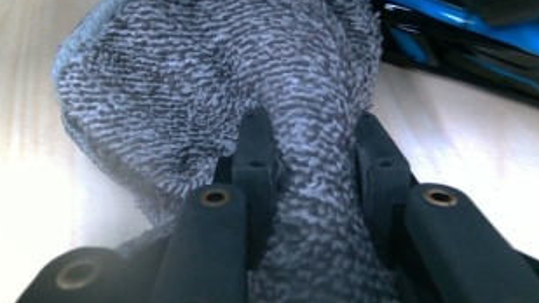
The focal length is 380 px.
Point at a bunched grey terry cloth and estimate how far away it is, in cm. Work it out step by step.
Position in the image: (218, 54)
Edges: (71, 136), (364, 113)
Size in the image = √((364 - 71)² + (136 - 113)²) = 294 px
Real size ≈ 7.6 cm
Distance from the camera = focal length · real size / size in the image = 380 · 7.6 / 294 = 9.8 cm
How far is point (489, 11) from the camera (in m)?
0.09
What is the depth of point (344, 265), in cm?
6.8
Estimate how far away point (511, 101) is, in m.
0.12
